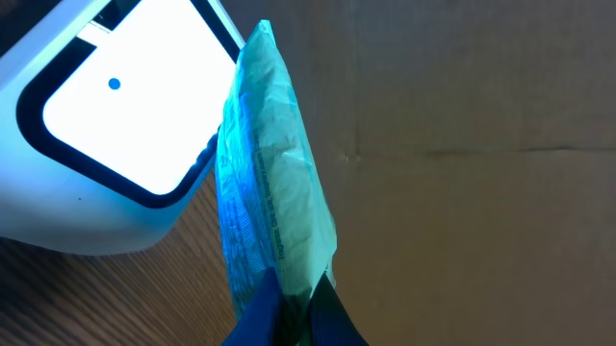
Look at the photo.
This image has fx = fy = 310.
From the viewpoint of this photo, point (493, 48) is 17.0 cm away.
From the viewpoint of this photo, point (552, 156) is 19.0 cm away.
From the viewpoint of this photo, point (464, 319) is 30.2 cm away.
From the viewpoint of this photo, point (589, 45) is 15.5 cm away.
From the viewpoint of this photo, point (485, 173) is 21.1 cm away.
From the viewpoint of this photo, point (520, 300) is 26.5 cm away.
